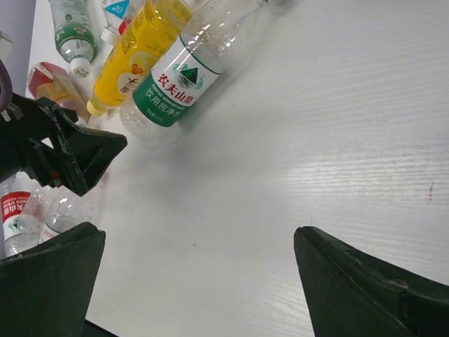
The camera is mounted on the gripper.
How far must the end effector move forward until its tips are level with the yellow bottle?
About 0.296 meters.
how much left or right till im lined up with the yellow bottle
0.057 meters to the left.
